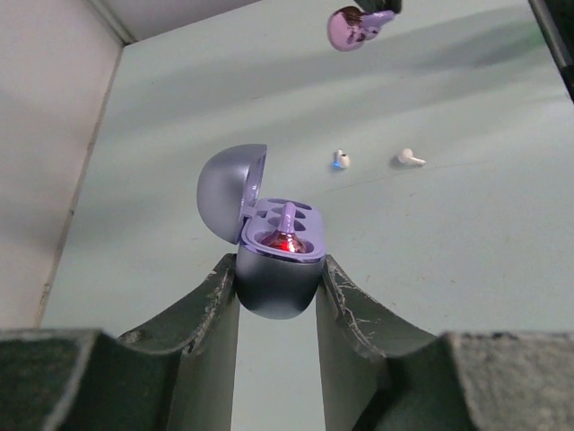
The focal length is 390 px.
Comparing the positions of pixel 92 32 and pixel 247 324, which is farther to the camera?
pixel 92 32

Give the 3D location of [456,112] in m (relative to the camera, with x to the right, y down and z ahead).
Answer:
(0.206, -0.125, 0.470)

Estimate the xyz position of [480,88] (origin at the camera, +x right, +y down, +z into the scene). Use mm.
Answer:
(238, -156, 473)

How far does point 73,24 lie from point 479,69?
2.289 ft

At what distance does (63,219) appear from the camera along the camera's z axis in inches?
24.68

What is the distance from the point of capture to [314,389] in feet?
1.248

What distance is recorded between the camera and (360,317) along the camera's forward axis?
0.088 metres

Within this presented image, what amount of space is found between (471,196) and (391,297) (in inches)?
5.56

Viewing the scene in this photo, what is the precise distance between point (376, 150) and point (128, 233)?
366 millimetres

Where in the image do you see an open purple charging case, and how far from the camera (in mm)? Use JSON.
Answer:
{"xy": [280, 269], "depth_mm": 120}

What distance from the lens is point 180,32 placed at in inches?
29.74

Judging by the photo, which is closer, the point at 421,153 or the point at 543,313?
the point at 543,313

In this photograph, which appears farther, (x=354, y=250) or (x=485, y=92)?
(x=485, y=92)

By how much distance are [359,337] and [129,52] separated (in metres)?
0.867

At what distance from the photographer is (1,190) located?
539mm

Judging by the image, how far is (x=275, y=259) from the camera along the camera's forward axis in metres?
0.119

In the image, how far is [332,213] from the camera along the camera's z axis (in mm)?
463

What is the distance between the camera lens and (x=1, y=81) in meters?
0.563
